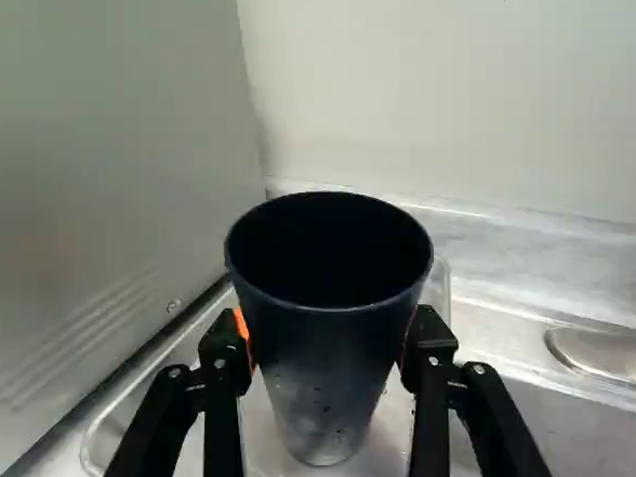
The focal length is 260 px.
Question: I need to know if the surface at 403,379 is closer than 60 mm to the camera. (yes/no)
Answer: No

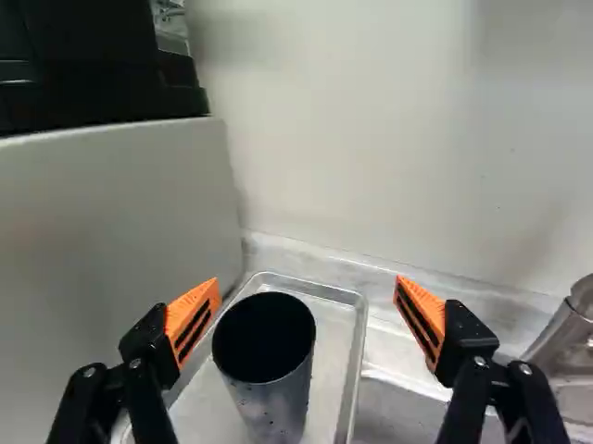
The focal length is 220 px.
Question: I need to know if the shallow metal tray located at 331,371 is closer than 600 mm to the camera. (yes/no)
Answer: Yes

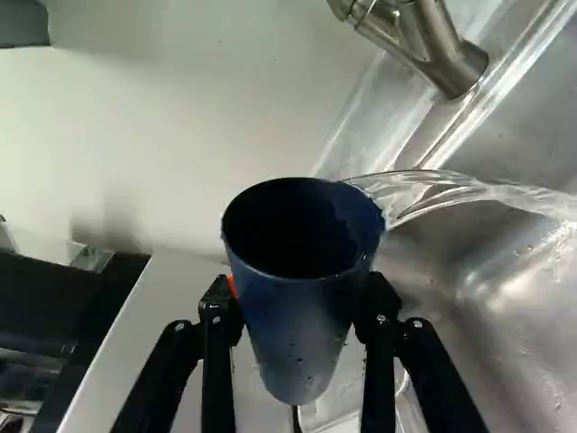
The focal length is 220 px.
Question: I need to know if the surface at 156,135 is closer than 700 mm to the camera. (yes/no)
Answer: Yes

